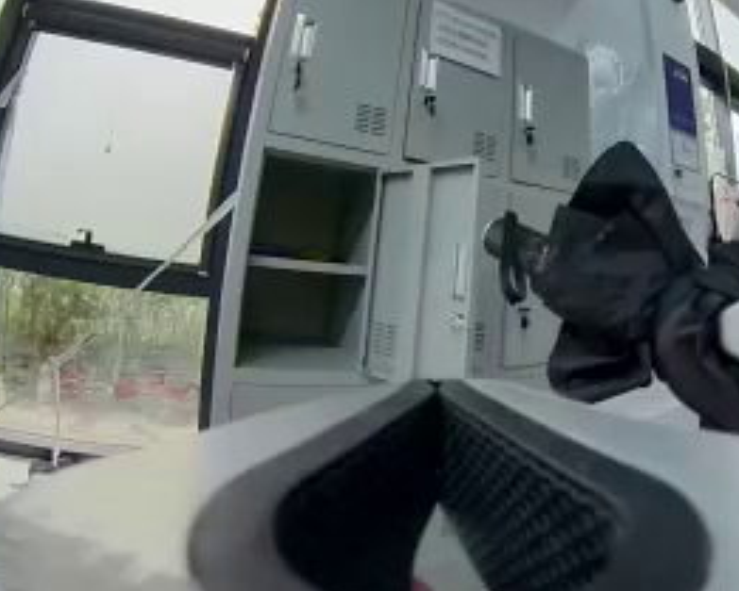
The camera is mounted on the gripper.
[request] Of the surface at x=720, y=422 and the umbrella seen at x=641, y=275, which lies nearer to the camera?
[reply] The surface at x=720, y=422
[request] how far away is the surface at x=723, y=179 from the camera in this shot
[reply] 2.37 metres
[request] How much more distant from the viewpoint is the surface at x=49, y=83 than the surface at x=536, y=66?
[reply] 0.23 metres
